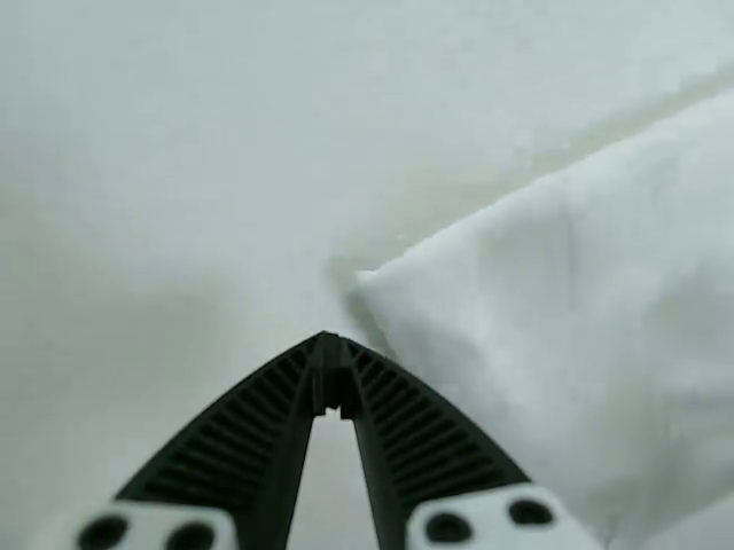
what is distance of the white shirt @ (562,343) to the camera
I'd estimate 19.5 cm.
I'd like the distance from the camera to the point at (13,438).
It's roughly 20.8 cm from the lens.
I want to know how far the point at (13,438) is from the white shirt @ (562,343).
It's about 21.9 cm.
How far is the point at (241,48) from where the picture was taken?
19.2 cm, roughly.
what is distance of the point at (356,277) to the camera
19.6 cm or so.
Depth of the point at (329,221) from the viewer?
I'd say 19.5 cm.
